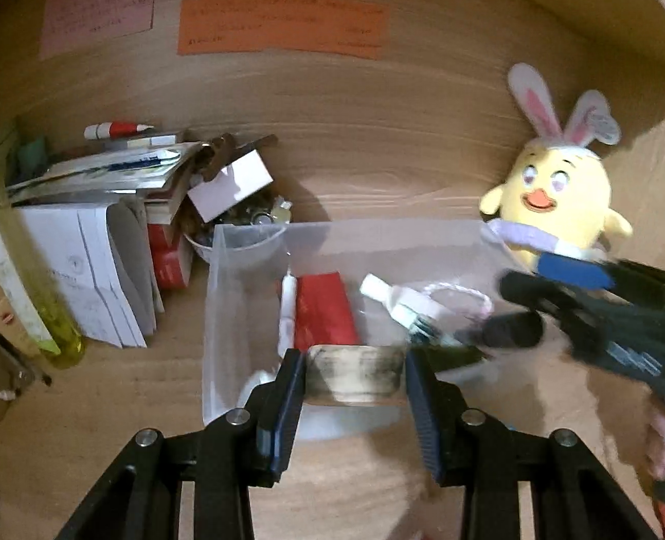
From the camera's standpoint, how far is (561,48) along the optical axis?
269 mm

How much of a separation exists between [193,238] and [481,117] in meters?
0.362

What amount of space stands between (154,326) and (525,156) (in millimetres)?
459

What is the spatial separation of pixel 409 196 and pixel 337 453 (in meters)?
0.318

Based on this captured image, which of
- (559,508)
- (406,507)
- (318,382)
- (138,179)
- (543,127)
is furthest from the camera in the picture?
(543,127)

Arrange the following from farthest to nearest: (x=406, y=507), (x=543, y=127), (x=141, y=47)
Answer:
(x=543, y=127) > (x=141, y=47) > (x=406, y=507)

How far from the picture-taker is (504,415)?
20.9cm

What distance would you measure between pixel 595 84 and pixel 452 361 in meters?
0.500

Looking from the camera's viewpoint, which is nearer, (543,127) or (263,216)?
(263,216)

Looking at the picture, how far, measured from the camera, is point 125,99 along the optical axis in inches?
9.33

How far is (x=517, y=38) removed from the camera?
0.264 m

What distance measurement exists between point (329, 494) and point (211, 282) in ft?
0.509

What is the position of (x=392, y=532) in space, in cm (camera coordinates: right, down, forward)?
(3.4, 16.2, 14.3)

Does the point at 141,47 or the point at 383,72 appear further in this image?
the point at 383,72

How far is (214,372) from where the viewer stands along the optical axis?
146mm

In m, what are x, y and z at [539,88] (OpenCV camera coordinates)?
(0.252, -0.232, 0.283)

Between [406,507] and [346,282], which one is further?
[346,282]

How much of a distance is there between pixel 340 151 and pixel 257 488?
33.0 centimetres

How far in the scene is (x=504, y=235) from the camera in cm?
33.4

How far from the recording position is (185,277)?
0.907ft

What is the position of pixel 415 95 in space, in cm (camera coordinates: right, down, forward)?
(9.1, -19.8, 31.0)

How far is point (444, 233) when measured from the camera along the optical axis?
0.297 m

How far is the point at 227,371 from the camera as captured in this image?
173mm
